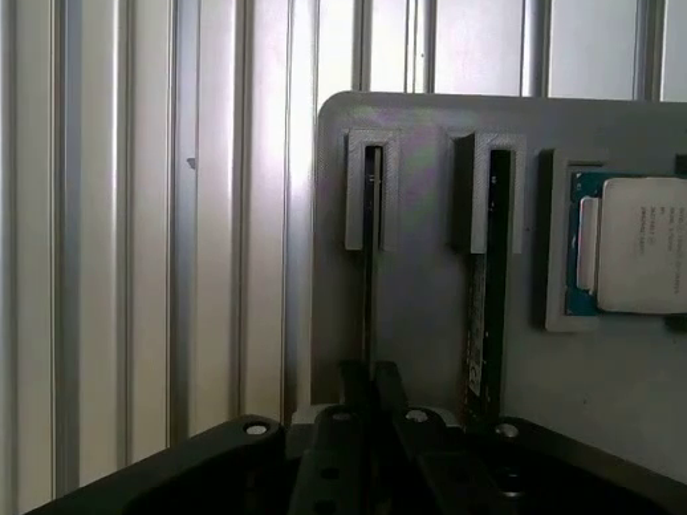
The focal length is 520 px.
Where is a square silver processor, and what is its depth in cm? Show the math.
Position in the image: (653, 242)
Edge pixels: (656, 313), (663, 176)
Apparent span = √((663 - 656)² + (313 - 176)²) = 137 px
Real span ≈ 4.2 cm
Depth = focal length × real span / apparent span = 520 × 4.2 / 137 = 15.9 cm
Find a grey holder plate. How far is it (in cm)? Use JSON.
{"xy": [423, 329], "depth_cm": 17.4}
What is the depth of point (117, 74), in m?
0.18
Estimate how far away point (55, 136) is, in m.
0.18
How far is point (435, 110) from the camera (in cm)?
17.1
